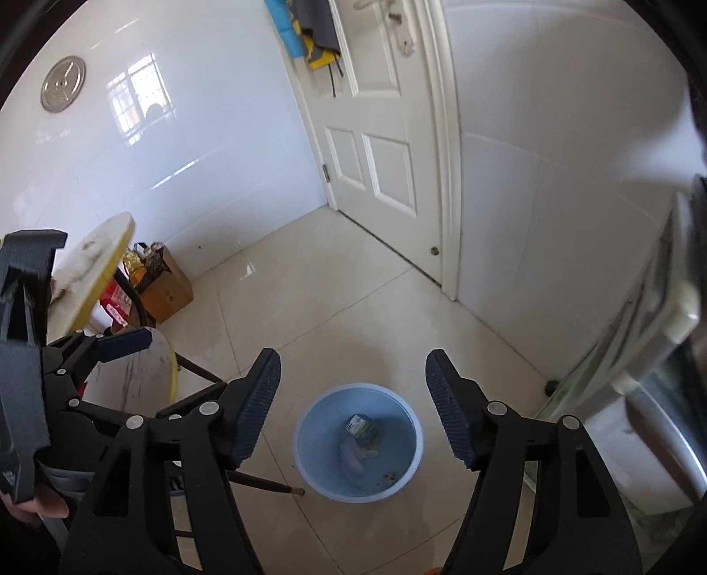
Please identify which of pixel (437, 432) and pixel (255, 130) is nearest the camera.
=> pixel (437, 432)
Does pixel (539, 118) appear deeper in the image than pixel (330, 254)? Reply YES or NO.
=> NO
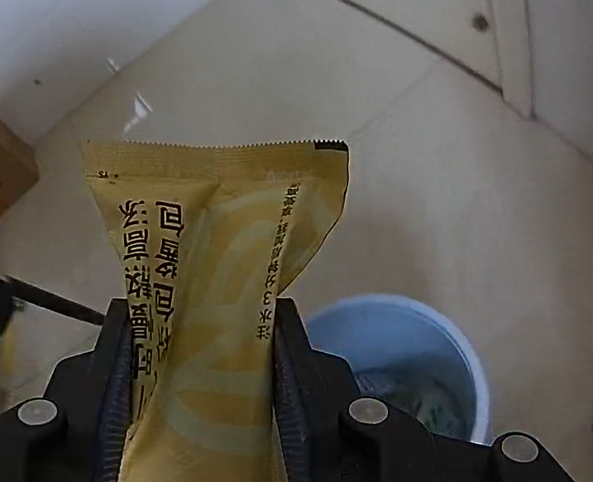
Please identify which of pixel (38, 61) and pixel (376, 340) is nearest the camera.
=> pixel (376, 340)
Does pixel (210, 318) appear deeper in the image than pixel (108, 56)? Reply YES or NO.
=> NO
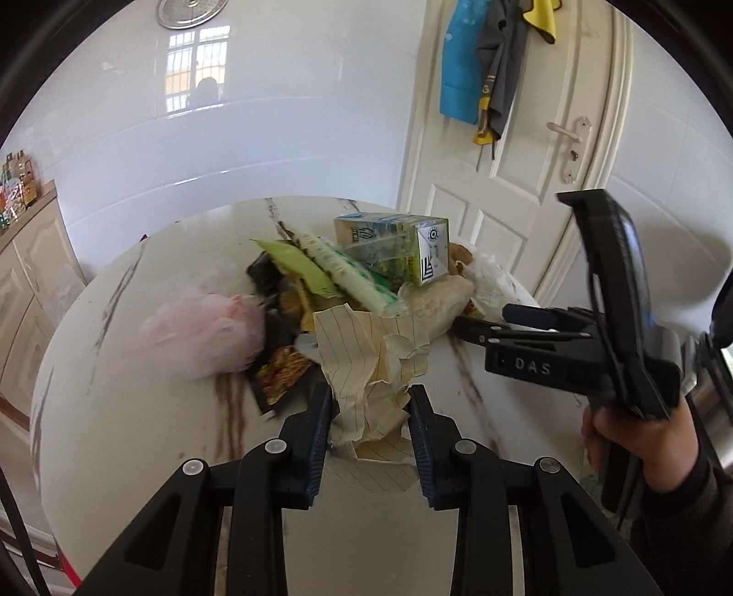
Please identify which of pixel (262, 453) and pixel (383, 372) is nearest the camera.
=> pixel (262, 453)
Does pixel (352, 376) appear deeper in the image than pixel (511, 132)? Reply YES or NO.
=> NO
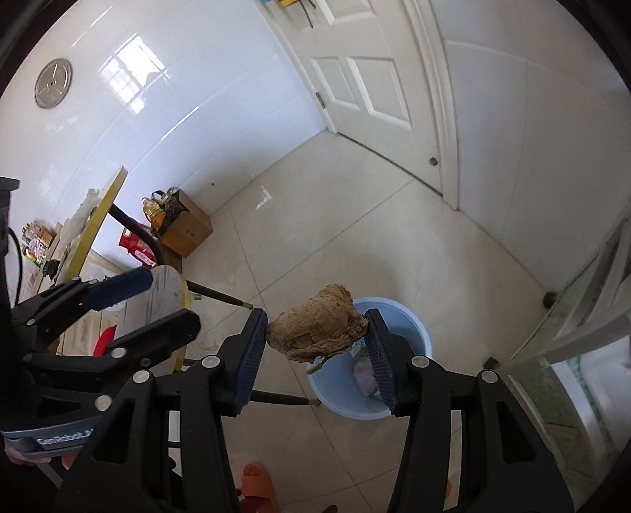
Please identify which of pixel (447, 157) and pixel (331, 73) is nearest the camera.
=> pixel (447, 157)
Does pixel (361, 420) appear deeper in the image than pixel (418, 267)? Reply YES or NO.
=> NO
